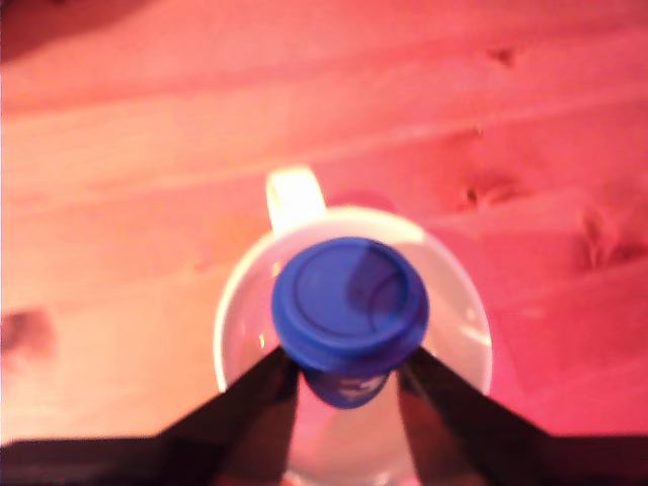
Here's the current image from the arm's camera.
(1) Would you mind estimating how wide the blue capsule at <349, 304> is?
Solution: Approximately 3.3 cm
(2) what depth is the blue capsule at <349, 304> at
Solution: Approximately 9.6 cm
